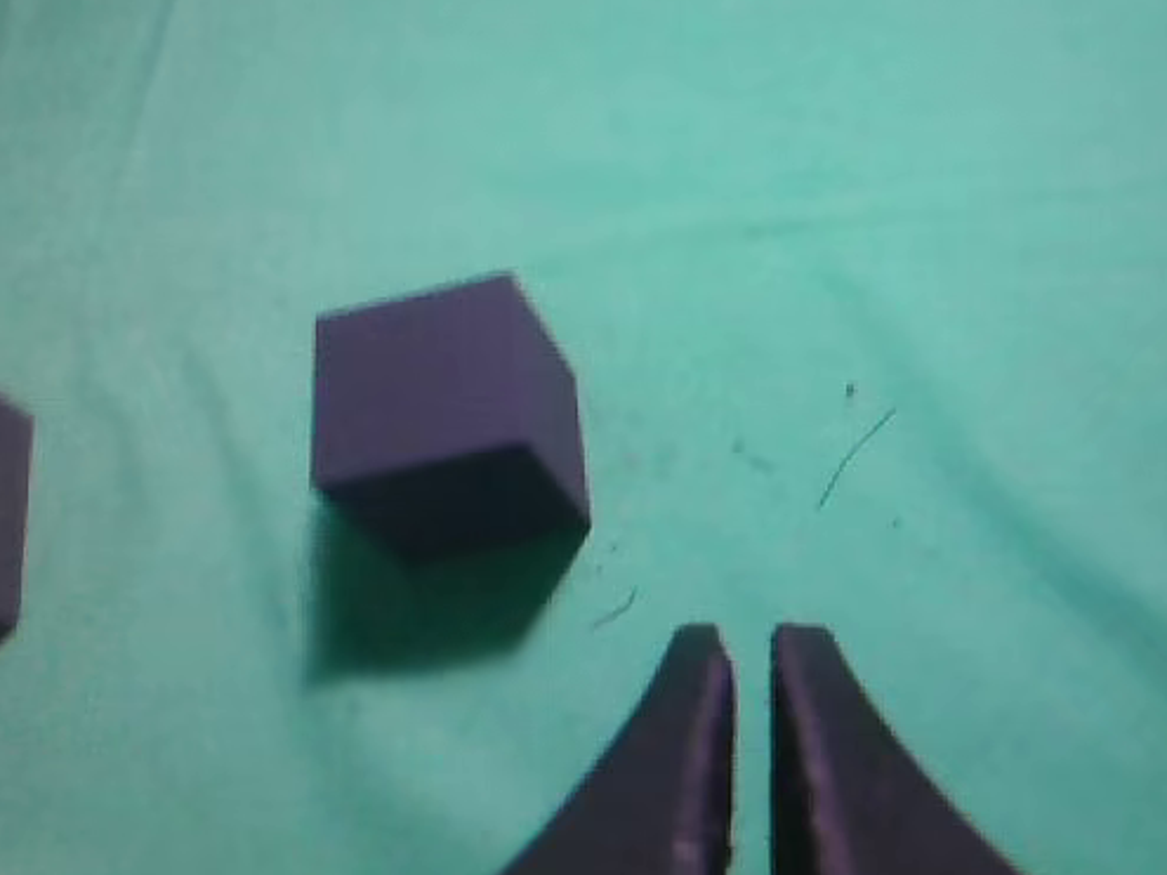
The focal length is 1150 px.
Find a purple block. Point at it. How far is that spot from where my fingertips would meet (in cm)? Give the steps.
Where the fingertips would meet: pixel (739, 615), depth ≈ 12.1 cm
Purple block: pixel (449, 437), depth ≈ 27.6 cm
Ahead = object depth − fingertip depth = 27.6 − 12.1 = 15.5 cm
Right of the fingertips ≈ -7.1 cm
Down from the fingertips ≈ -1.0 cm
Total distance = √(ahead² + right² + down²) = √(15.5² + (-7.1)² + (-1.0)²) = 17.1 cm
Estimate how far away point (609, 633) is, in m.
0.30
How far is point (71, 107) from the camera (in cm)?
46.0
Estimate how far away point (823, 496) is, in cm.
30.9
